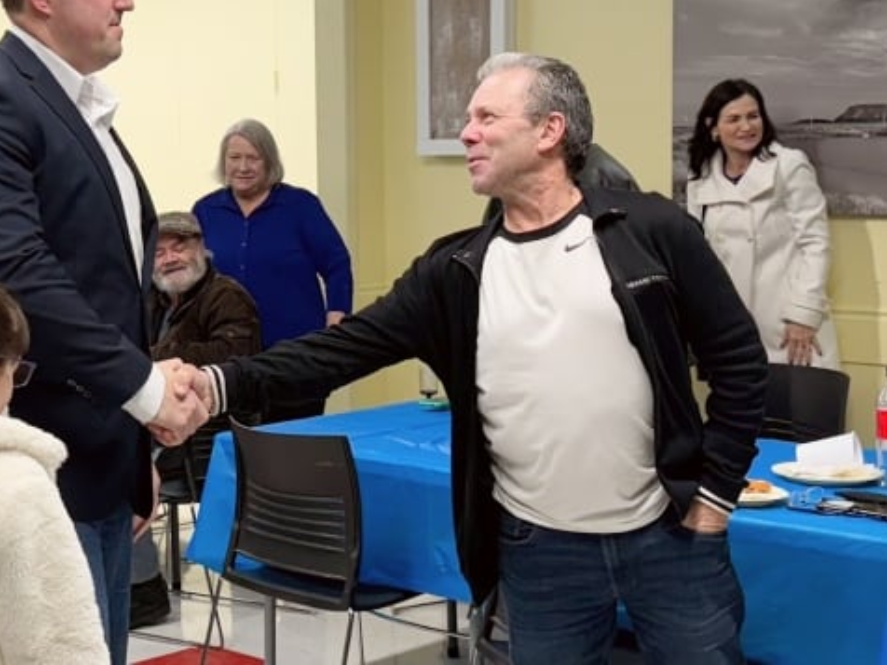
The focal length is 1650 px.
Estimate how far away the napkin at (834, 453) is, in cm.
366.0
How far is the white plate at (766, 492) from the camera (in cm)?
328.7
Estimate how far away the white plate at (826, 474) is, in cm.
354.9
